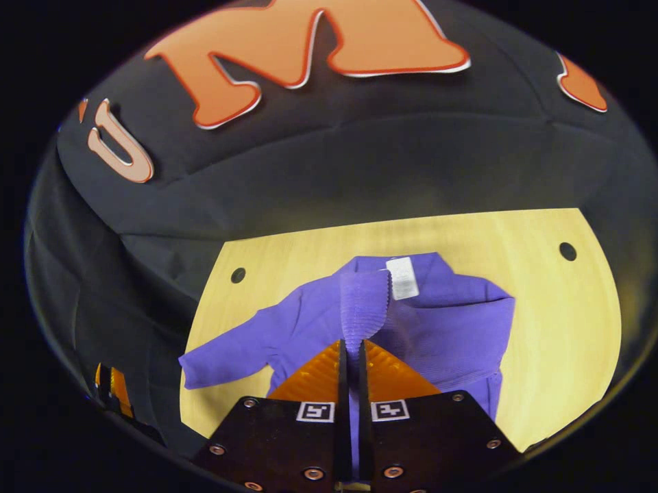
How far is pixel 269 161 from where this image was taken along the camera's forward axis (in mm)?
332

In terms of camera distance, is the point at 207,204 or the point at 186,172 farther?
the point at 207,204

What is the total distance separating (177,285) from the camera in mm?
703

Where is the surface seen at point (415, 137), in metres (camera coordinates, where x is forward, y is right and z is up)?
(0.263, 0.122, 0.182)

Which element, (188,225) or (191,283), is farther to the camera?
(191,283)

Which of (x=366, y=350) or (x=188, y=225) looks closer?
(x=366, y=350)

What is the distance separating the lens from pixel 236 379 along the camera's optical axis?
36.7cm

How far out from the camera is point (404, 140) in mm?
271

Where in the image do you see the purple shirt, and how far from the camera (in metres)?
(454,329), 0.276 metres

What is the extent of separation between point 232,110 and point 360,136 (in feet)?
0.635

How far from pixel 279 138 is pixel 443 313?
0.406 metres

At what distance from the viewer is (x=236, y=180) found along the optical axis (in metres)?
0.376

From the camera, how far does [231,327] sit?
46.3cm

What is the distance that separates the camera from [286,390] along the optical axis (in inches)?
3.02

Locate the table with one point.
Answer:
(556, 321)

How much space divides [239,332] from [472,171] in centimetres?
60.1

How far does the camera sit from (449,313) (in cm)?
30.3

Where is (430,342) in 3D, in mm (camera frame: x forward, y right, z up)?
(275, 151, -164)

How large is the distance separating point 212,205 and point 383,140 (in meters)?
0.384
